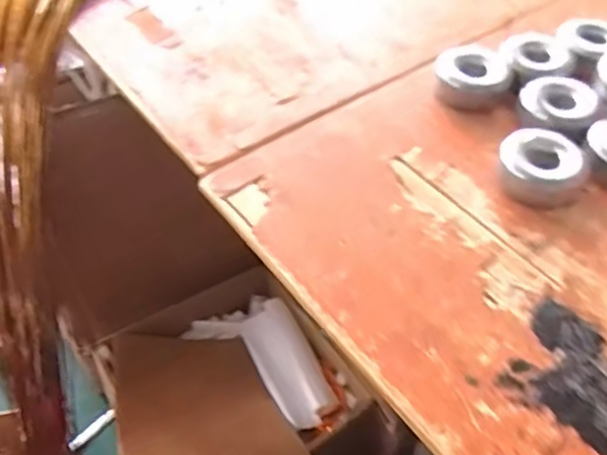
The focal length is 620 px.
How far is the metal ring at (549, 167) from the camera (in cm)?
56.0
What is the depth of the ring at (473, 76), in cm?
63.7
